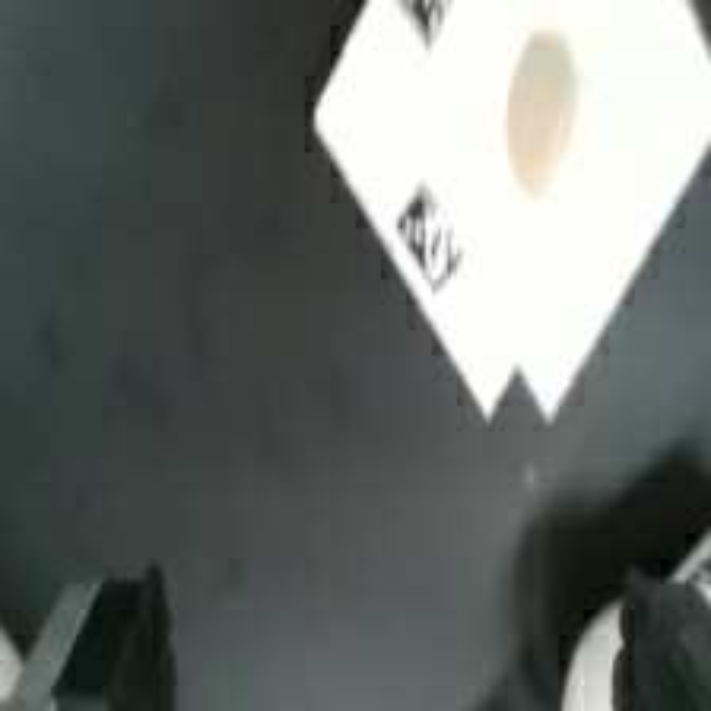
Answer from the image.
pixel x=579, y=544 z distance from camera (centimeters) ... 21
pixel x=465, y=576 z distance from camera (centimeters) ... 21
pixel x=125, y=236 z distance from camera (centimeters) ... 18
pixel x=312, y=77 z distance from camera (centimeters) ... 17
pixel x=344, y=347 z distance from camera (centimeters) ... 19
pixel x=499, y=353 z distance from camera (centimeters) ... 19
